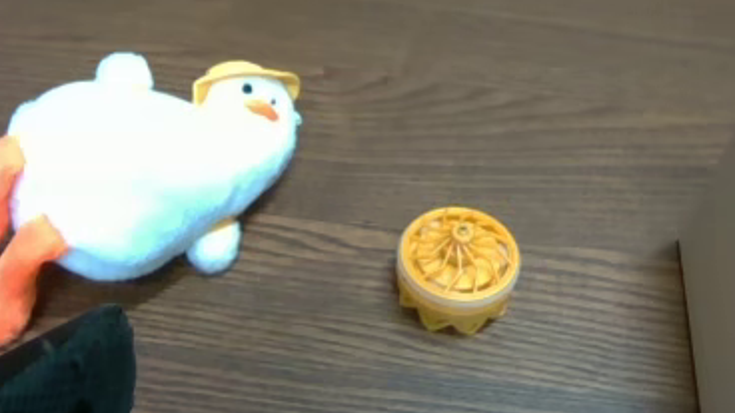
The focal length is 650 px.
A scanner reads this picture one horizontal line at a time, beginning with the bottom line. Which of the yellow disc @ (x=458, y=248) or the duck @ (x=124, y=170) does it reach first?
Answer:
the yellow disc
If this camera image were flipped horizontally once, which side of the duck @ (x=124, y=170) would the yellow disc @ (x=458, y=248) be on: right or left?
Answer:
left
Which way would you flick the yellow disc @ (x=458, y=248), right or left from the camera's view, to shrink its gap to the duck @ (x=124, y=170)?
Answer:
left
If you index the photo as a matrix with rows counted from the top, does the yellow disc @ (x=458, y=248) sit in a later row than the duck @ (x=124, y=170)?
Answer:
yes
